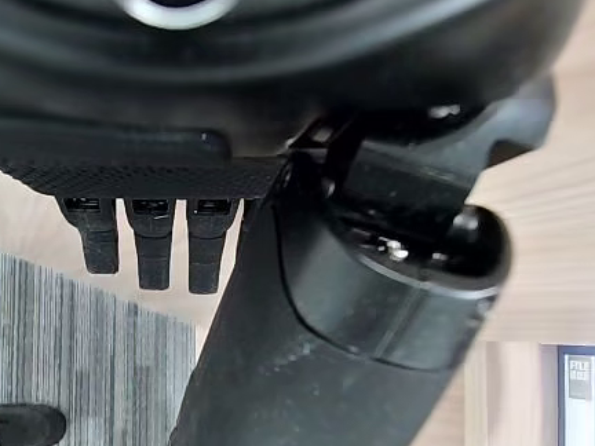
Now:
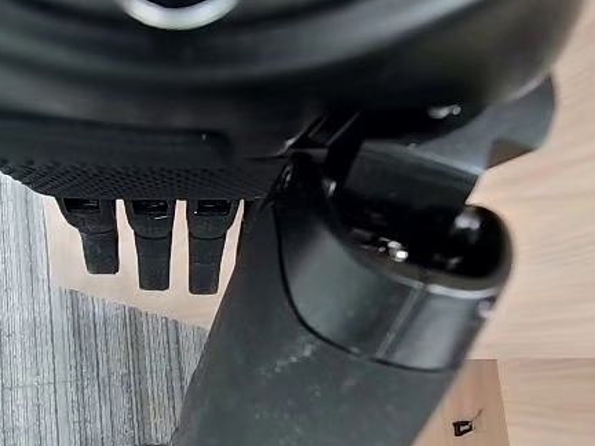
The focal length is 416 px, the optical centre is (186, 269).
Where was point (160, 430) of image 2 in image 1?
[42, 388]
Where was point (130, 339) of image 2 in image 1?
[17, 289]
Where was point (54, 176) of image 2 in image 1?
on the gripper
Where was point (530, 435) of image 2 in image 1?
hidden
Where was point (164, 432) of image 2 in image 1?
[46, 392]
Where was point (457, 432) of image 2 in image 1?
hidden
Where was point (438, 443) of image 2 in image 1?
hidden
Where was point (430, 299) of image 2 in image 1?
on the gripper
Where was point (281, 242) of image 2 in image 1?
on the gripper
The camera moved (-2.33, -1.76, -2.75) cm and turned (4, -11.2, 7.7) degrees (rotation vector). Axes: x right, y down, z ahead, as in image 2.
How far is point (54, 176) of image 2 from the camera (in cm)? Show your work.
Same point in image 1: it moves with the camera, so can't triangulate
Depth: about 8.5 cm
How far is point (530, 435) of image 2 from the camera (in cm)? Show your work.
Same point in image 1: hidden, so can't triangulate
Depth: about 61.1 cm
